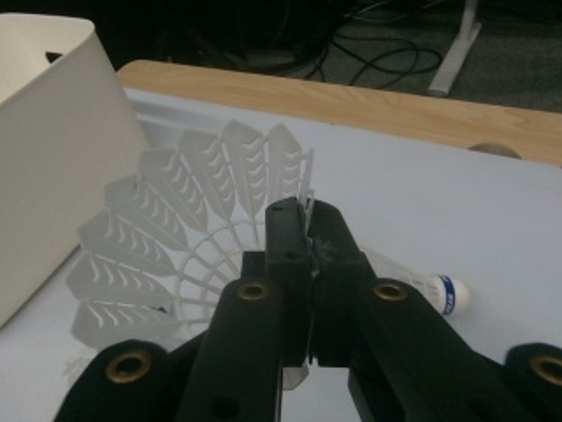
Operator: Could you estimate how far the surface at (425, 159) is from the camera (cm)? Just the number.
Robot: 35.3
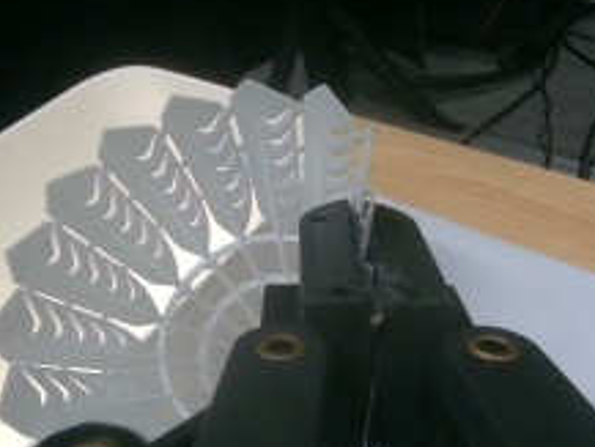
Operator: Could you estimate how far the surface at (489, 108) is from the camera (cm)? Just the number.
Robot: 153.6
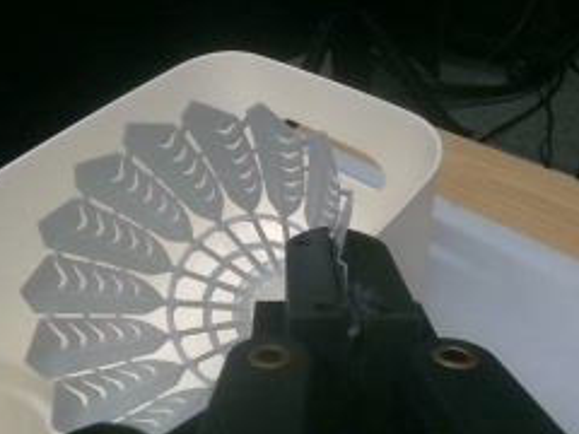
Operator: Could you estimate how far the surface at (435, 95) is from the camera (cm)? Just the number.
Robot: 153.9
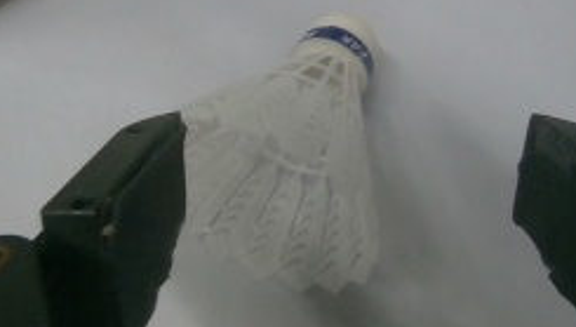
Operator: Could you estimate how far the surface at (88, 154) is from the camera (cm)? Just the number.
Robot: 16.9
